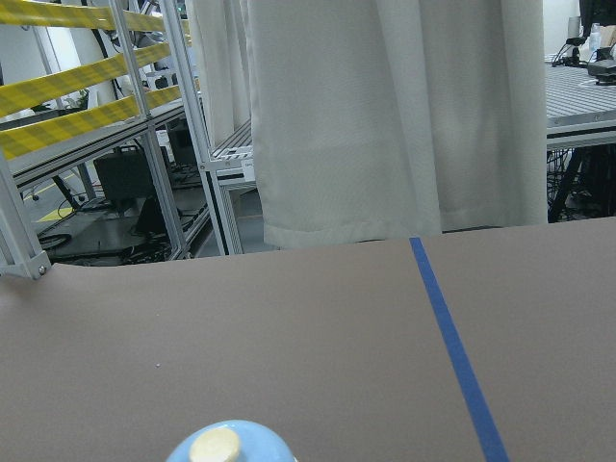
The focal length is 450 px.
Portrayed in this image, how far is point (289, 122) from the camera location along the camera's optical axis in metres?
0.965

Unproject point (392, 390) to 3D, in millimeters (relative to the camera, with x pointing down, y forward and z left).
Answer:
(90, 254, -48)

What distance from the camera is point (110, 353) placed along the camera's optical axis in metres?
0.329

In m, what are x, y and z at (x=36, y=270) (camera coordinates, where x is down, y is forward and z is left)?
(0.038, 0.450, 0.274)

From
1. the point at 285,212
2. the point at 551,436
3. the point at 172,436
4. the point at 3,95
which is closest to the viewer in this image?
the point at 551,436

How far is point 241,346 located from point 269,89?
0.732 metres

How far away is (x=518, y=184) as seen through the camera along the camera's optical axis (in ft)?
3.035

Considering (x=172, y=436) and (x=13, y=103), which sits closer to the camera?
(x=172, y=436)

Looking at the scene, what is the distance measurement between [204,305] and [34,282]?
0.672ft

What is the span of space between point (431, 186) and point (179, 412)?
2.504 ft

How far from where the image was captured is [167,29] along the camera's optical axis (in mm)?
905

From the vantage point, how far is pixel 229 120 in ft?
4.340

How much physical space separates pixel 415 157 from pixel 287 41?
1.150ft

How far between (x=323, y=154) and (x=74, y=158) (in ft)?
3.408

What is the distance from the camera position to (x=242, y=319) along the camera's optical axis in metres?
0.346

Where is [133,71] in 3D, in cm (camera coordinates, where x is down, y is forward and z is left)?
(-74.5, 206.1, 80.6)

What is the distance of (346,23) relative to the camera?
2.955ft

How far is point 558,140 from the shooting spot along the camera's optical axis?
0.946 metres

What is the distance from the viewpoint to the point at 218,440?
0.182m

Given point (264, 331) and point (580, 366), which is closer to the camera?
point (580, 366)

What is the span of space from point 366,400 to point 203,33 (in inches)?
43.28

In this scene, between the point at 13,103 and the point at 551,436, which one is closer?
the point at 551,436

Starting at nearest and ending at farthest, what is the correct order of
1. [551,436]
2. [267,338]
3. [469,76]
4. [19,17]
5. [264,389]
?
1. [551,436]
2. [264,389]
3. [267,338]
4. [469,76]
5. [19,17]
